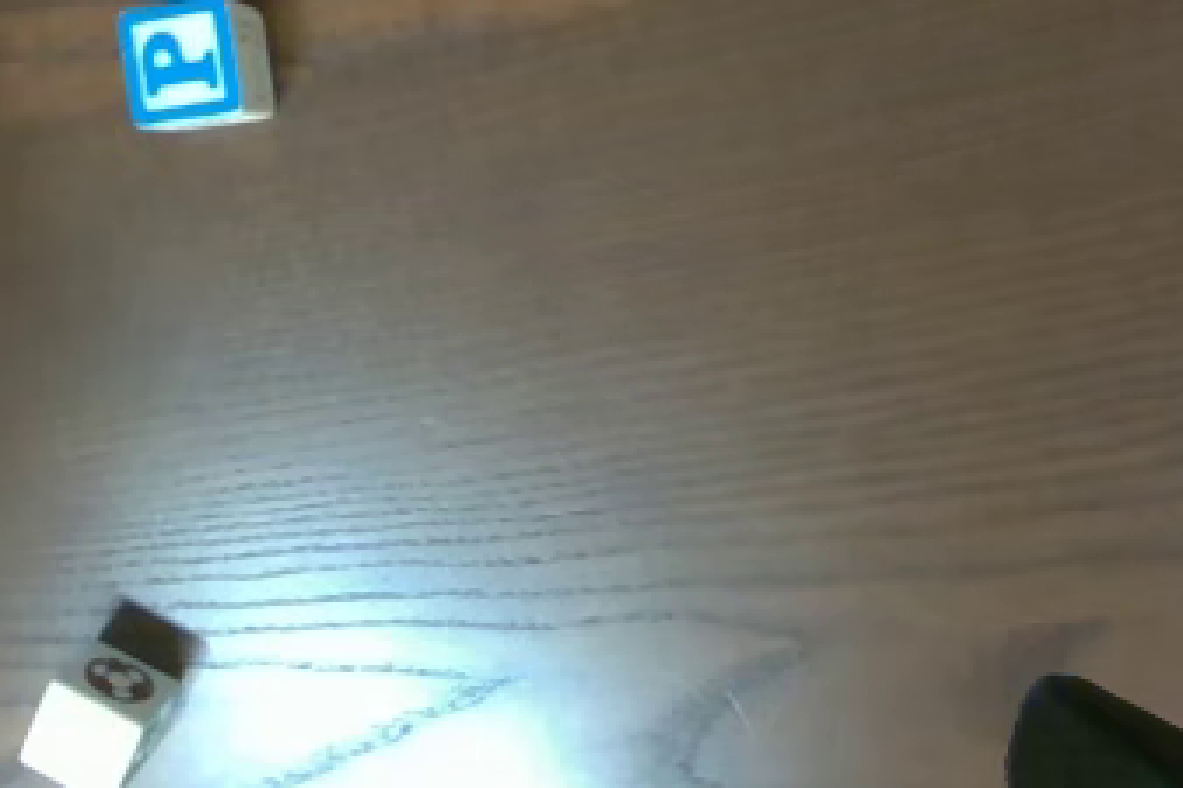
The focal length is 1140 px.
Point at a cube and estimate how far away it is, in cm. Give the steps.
Location: (194, 43)
Opposite edges: (128, 74), (267, 53)
Size in pixels = √((267 - 128)² + (74 - 53)²) = 141 px
Actual size ≈ 3.6 cm
Distance from the camera = focal length × actual size / size in pixels = 1140 × 3.6 / 141 = 29.1 cm
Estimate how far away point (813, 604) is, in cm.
31.6
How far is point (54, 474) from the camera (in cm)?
34.7
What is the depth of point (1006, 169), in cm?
29.0
